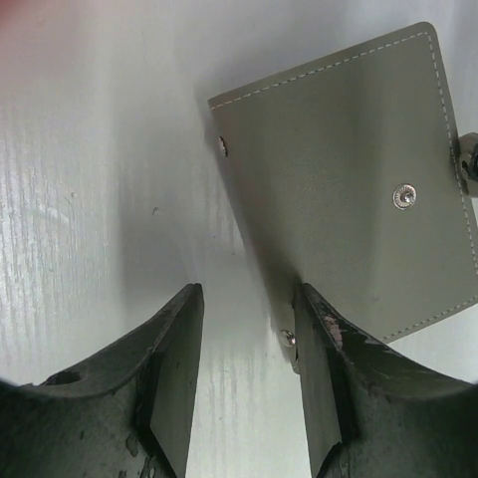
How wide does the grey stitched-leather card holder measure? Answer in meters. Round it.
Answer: My estimate is 0.09 m.
